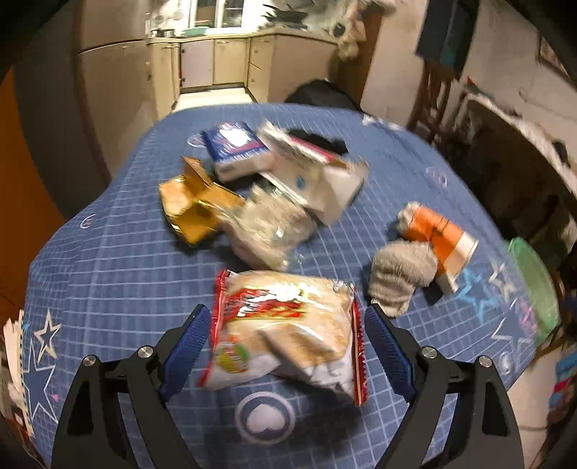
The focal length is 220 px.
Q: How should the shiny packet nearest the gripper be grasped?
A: Gently, without crushing it
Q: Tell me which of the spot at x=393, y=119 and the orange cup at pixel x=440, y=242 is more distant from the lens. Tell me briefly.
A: The spot at x=393, y=119 is further.
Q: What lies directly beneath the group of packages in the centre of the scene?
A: A blue patterned tablecloth
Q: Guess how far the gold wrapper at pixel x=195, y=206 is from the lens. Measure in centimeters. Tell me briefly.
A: Estimated at 17.0 centimetres.
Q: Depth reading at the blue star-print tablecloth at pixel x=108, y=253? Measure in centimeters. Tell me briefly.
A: The camera is 16.9 centimetres from the blue star-print tablecloth at pixel x=108, y=253.
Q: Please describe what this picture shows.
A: Two black gripper fingers extend towards a table with a blue star-patterned covering, on which lie a shiny red-edged packet, a greyish bundled cloth, an orange item and several other packages, with cabinets in the background.
